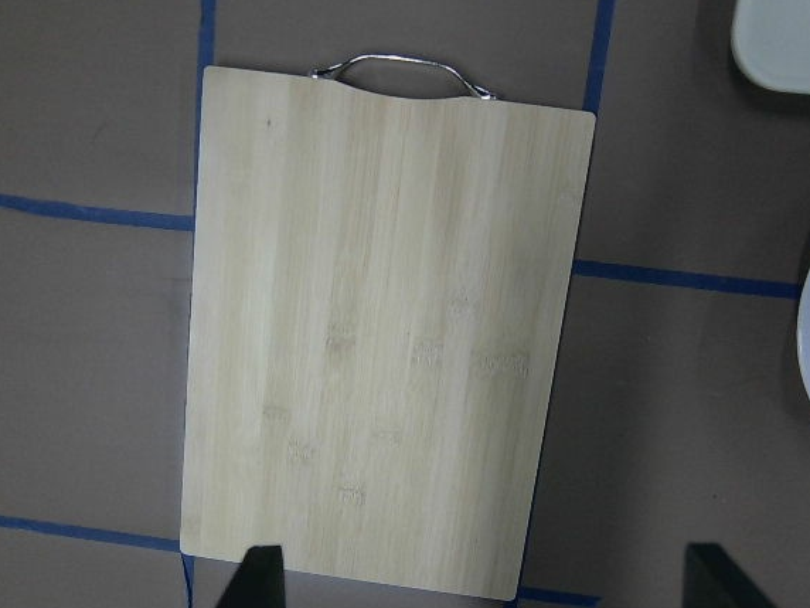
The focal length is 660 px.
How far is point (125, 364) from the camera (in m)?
0.455
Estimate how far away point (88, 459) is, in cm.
47.2
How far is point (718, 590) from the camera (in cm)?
12.8
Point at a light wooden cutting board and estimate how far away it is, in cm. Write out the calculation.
Position in the image: (384, 251)
Edge pixels: (337, 575), (399, 99)
Size in the image = sqrt((399 - 337)**2 + (575 - 99)**2) = 480 px
Real size ~ 32.6 cm
Distance = focal length * real size / size in the image = 660 * 32.6 / 480 = 44.8 cm
